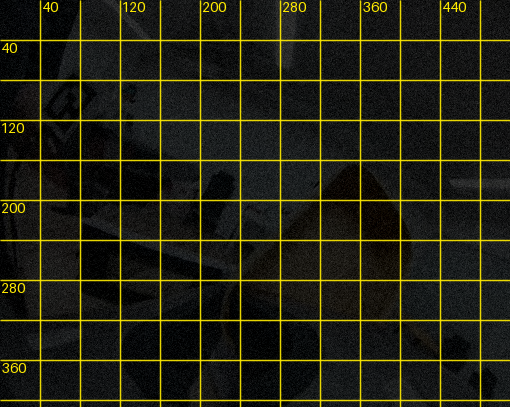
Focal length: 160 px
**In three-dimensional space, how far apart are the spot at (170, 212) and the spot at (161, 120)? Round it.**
2.5 metres

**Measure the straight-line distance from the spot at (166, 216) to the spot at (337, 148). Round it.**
3.8 metres

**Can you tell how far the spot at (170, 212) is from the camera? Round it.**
3.0 metres

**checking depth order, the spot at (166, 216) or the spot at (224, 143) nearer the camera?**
the spot at (166, 216)

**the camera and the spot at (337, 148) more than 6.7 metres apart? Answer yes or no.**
no

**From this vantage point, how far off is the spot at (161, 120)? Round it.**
3.5 metres

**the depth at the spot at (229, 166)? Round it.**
3.5 metres

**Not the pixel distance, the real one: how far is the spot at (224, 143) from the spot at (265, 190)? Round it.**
1.4 metres

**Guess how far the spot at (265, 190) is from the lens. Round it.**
3.5 metres

